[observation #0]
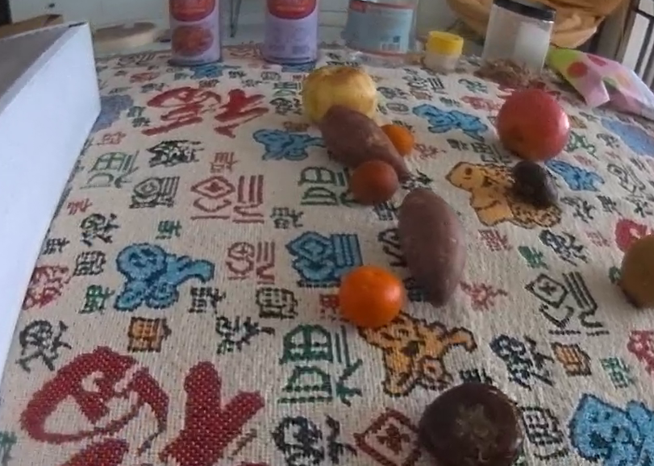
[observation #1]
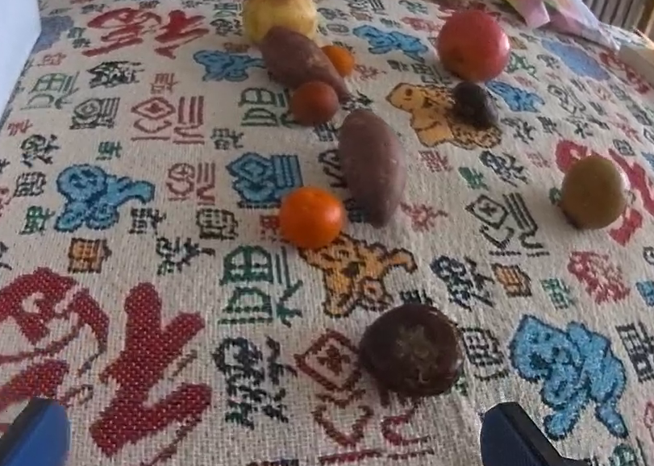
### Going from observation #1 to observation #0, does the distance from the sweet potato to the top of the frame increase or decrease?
increase

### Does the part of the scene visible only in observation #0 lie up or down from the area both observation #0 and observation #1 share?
up

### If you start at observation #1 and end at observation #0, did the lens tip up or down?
up

